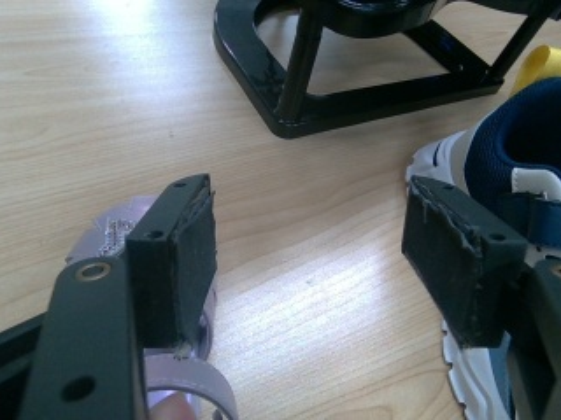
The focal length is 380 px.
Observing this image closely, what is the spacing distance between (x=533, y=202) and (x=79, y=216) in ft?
0.754

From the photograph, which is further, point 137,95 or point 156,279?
point 137,95

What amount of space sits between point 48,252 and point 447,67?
39.6 centimetres

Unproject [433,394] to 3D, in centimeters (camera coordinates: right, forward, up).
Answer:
(7.8, 19.2, -9.4)

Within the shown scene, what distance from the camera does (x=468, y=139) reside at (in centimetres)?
22.8

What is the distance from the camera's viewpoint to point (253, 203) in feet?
0.795

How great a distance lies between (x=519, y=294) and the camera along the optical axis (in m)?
0.073

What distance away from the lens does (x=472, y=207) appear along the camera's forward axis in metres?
0.089

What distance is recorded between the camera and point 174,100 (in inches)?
11.28

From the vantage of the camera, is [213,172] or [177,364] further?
[213,172]

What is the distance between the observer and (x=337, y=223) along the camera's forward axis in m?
0.246

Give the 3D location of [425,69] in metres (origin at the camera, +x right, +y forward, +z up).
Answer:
(0.149, 0.389, 0.146)

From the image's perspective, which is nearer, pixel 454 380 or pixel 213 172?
pixel 454 380

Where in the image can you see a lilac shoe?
[120, 228]

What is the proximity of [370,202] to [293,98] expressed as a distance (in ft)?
0.294

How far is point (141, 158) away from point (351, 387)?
0.184 metres

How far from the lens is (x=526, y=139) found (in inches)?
8.59

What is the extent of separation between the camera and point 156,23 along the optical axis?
1.127ft
